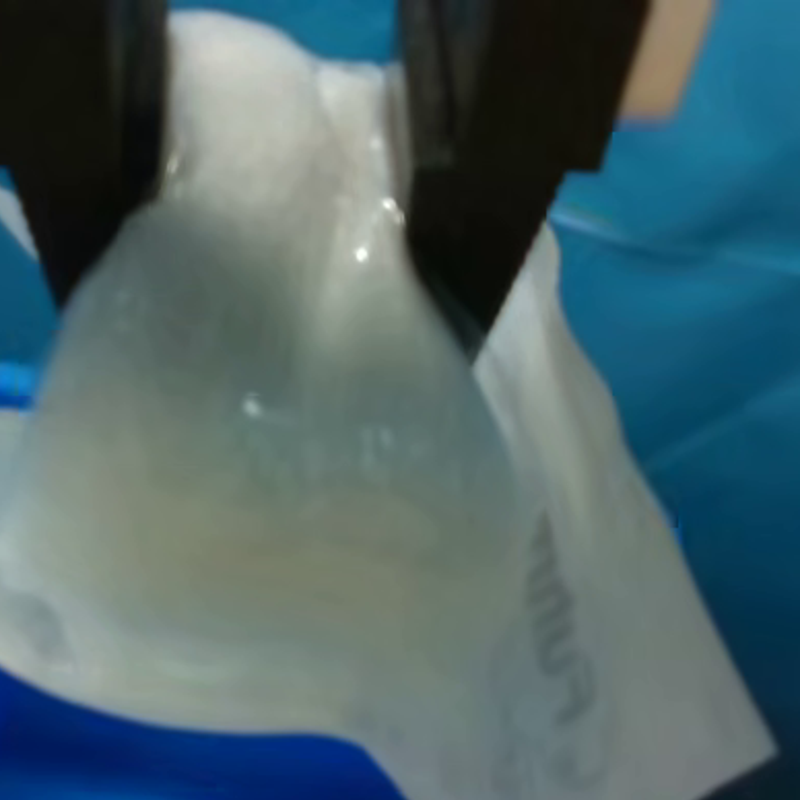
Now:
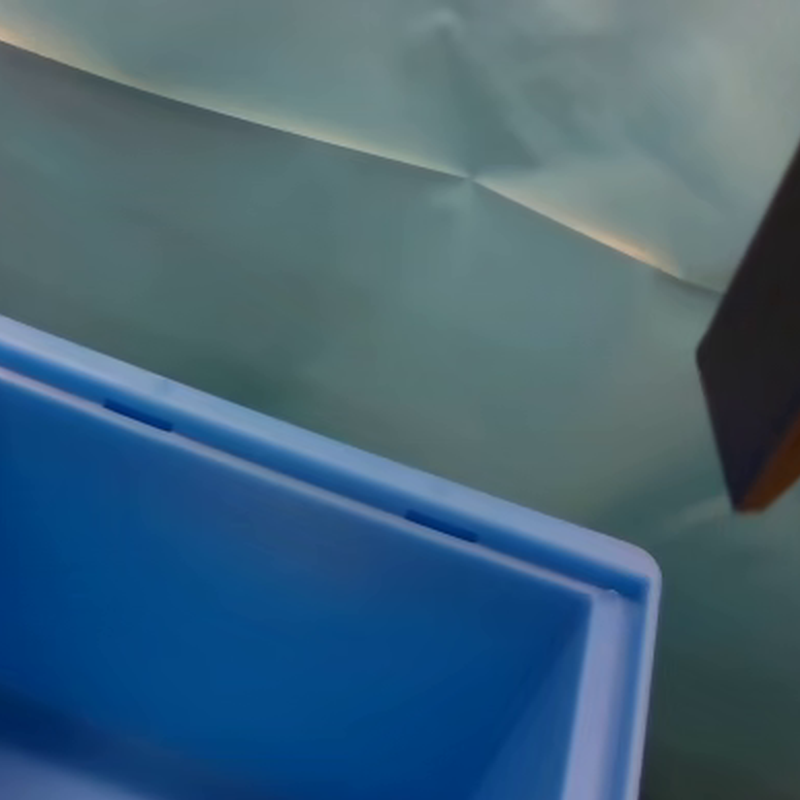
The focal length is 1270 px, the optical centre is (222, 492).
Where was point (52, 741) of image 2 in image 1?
[93, 764]
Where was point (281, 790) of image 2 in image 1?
[320, 783]
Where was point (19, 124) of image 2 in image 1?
out of view
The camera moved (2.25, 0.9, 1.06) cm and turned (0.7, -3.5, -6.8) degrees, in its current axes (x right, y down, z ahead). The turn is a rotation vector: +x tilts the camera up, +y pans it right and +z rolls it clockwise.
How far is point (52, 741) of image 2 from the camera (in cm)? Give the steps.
Match in image 1: (93, 764)
Lens distortion: small
Corrected for the turn = (93, 764) rotated by (-0.7, 3.5, 6.8) degrees = (138, 766)
Shift in x = 138 − 52 = 86 px
Pixels from centre = 138 − 222 = -84 px
Depth = (focal length × move right − pixels from centre × move ahead) / shift = (1270 × 2.25 − (-84) × 1.06) / 86 = (2857.5 − (-89.04)) / 86 = 2946.54 / 86 = 34.3 cm
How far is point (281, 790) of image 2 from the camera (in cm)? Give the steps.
Match in image 1: (320, 783)
Lens distortion: small
Corrected for the turn = (320, 783) rotated by (-0.7, 3.5, 6.8) degrees = (362, 815)
Shift in x = 362 − 281 = 81 px
Pixels from centre = 362 − 222 = 140 px
Depth = (focal length × move right − pixels from centre × move ahead) / shift = (1270 × 2.25 − 140 × 1.06) / 81 = (2857.5 − 148.4) / 81 = 2709.1 / 81 = 33.4 cm
